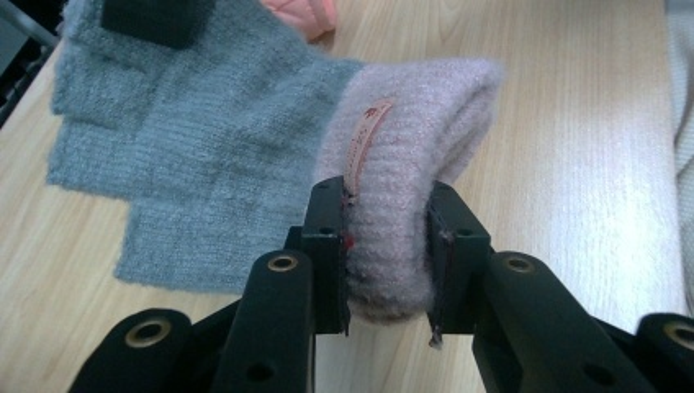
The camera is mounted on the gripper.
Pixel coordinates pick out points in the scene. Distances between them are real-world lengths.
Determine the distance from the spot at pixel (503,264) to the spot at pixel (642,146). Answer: ~174 millimeters
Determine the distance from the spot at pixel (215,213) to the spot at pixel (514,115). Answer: ~183 millimeters
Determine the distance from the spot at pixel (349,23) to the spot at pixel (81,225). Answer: ~278 millimeters
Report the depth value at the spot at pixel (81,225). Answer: ~293 millimeters
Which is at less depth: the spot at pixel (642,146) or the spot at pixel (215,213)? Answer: the spot at pixel (215,213)
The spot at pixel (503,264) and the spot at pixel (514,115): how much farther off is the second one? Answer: ~144 millimeters
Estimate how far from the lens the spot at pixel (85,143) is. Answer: ~103 millimeters
